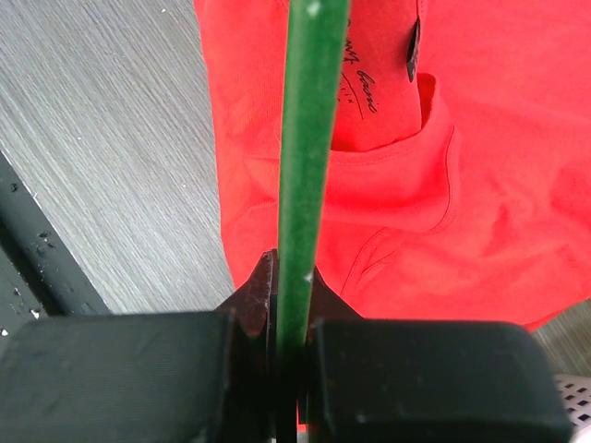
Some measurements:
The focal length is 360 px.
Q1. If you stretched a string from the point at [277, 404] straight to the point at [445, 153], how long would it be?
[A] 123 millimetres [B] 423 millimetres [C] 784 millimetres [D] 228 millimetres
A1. D

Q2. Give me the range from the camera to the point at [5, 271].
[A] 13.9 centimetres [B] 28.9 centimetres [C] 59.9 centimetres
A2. B

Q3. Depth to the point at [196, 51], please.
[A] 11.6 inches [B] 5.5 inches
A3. A

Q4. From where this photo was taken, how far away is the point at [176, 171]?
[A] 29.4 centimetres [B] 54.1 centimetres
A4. A

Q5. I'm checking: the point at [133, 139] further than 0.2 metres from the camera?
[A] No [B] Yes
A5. B

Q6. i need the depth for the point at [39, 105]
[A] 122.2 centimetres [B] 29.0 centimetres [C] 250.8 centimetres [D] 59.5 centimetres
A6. B

